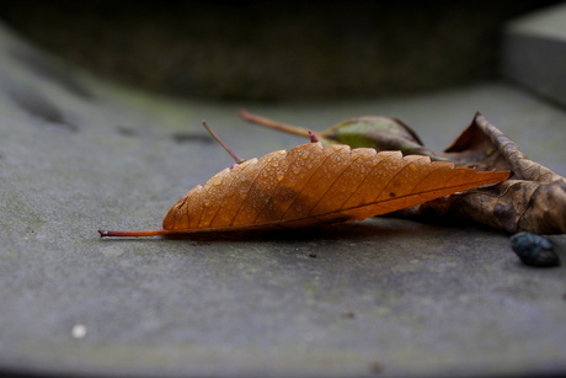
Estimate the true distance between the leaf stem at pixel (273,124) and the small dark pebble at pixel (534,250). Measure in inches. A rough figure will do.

3 in

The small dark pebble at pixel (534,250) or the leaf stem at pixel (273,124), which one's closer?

The small dark pebble

